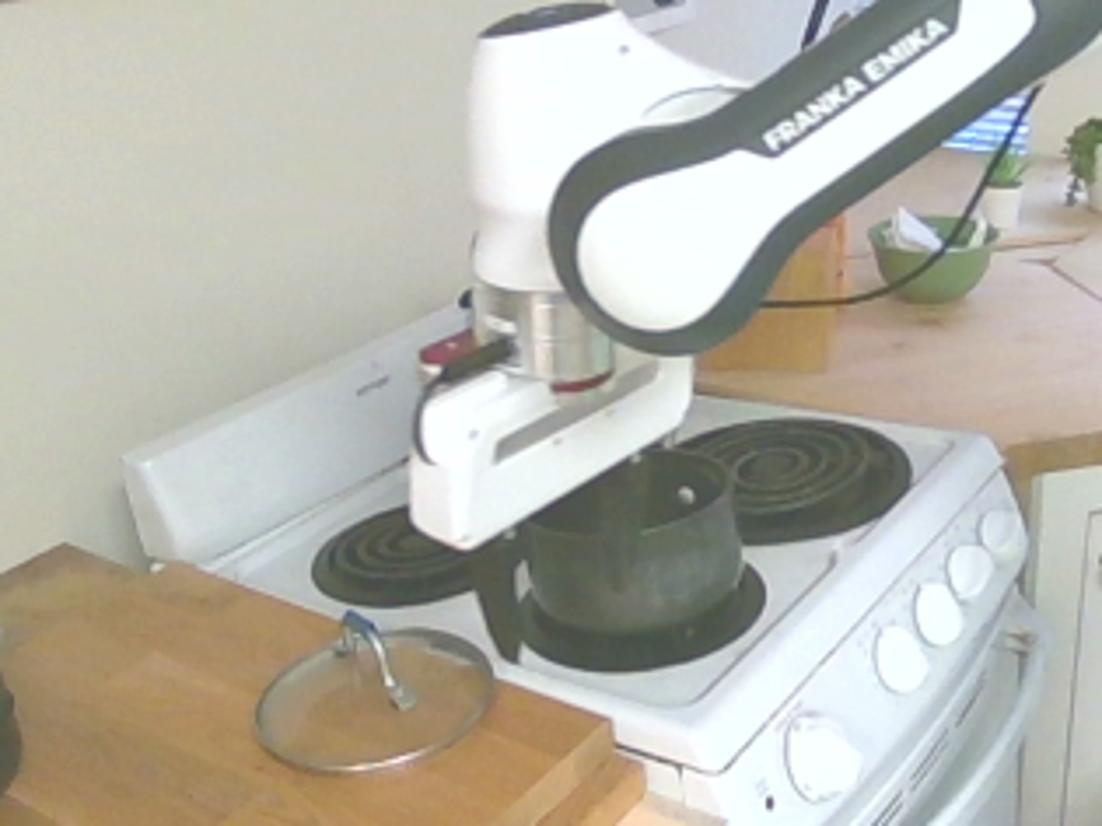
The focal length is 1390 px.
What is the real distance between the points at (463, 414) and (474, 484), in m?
0.040
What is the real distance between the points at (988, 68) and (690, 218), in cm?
13.0
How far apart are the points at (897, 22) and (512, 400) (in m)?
0.280
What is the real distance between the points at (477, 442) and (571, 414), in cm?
7.5
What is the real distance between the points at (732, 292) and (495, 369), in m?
0.178
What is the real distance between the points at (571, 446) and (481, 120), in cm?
18.7
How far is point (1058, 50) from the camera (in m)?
0.539
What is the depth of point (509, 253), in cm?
69.6
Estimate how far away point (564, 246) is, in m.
0.603
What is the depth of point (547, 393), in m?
0.733
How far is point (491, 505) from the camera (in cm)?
72.4
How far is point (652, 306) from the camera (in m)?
0.588
